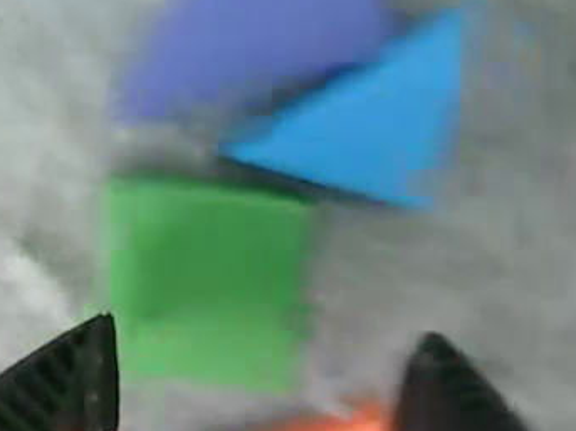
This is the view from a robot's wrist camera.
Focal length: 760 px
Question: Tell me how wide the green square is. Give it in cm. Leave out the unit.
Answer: 3.4

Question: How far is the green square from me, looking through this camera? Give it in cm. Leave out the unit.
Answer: 13.2

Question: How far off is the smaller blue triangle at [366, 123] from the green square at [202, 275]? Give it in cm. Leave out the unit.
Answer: 3.8

